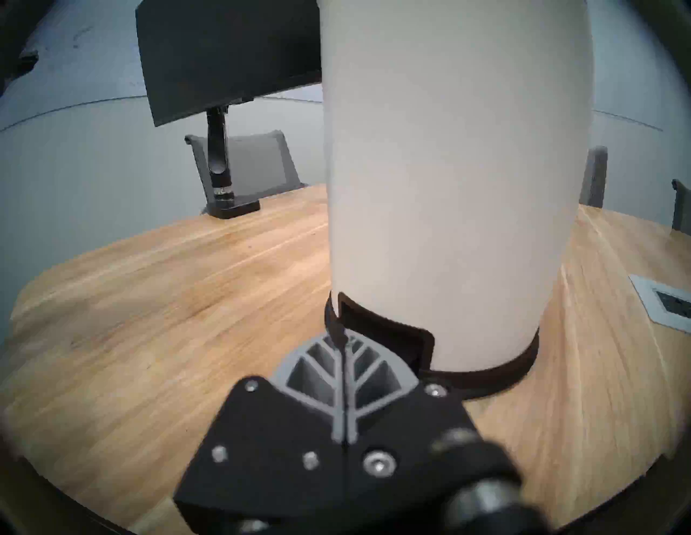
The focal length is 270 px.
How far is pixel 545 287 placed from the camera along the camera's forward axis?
0.448 ft

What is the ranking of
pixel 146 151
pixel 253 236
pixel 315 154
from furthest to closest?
pixel 315 154 > pixel 146 151 > pixel 253 236

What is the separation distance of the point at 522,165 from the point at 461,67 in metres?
0.046

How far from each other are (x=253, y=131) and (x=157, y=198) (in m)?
0.849

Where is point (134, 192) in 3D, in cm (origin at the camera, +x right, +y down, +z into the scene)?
(-122.8, -41.4, 140.0)

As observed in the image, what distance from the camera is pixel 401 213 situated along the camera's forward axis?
123 mm

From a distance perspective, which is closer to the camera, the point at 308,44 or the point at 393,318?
the point at 393,318

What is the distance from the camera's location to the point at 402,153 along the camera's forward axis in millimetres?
112

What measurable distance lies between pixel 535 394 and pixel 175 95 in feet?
2.635

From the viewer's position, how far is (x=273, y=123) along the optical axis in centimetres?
202.3

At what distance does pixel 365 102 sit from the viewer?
114 millimetres

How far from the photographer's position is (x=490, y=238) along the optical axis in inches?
4.50

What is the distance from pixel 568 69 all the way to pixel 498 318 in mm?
123

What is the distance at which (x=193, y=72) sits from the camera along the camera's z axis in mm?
471

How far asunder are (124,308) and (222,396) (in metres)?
0.183

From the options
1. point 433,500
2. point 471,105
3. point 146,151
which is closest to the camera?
point 433,500

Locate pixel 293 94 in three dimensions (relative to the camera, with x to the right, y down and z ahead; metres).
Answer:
(-0.410, -1.425, 2.105)

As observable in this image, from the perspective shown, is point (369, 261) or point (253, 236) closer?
point (369, 261)

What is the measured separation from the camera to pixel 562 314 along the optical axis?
0.221 metres

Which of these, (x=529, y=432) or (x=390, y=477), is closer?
(x=390, y=477)

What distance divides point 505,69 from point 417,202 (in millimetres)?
64

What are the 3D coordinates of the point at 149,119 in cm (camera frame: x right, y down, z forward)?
(-114.5, -85.7, 136.4)

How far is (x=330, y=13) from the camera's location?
113mm
